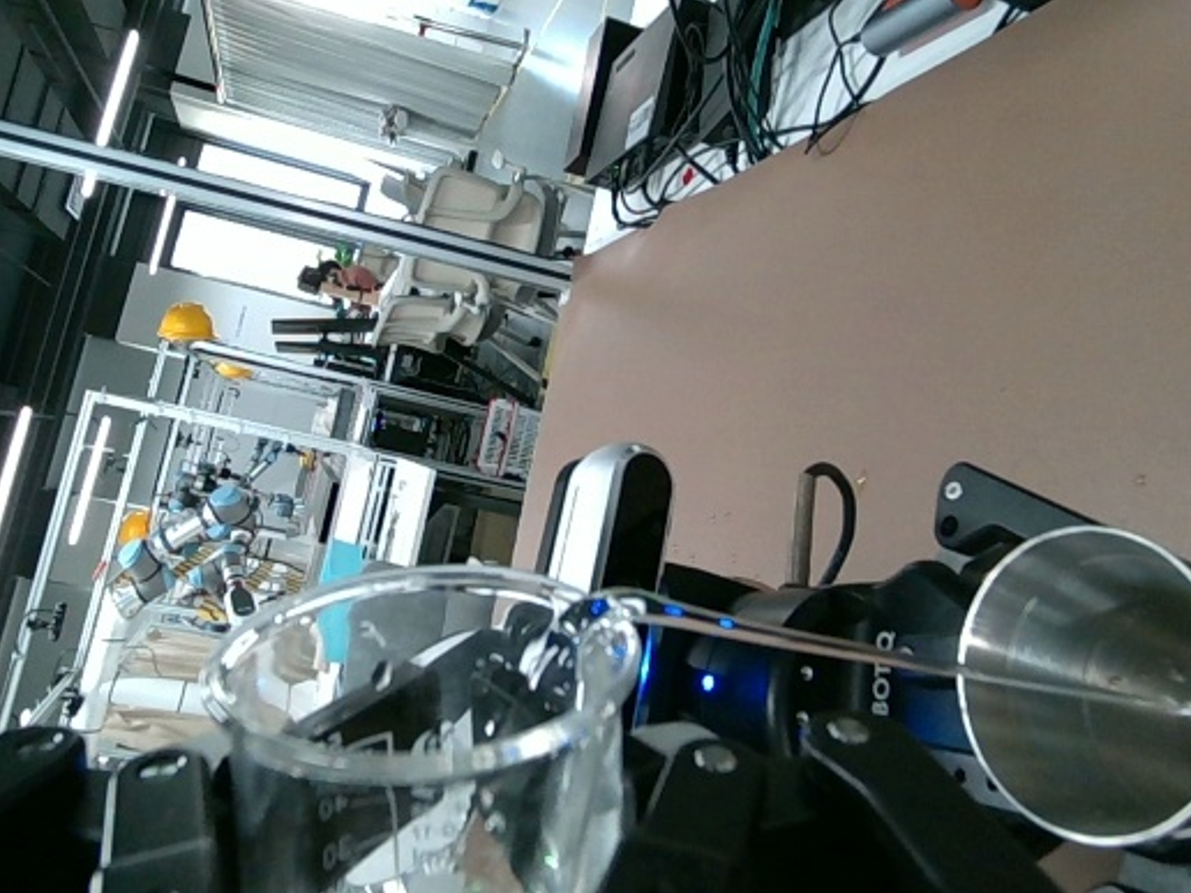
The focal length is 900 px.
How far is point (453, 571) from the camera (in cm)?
15.5
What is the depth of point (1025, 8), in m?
0.540
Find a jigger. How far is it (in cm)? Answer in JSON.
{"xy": [1099, 674], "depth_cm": 16.5}
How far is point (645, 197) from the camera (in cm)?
108.7
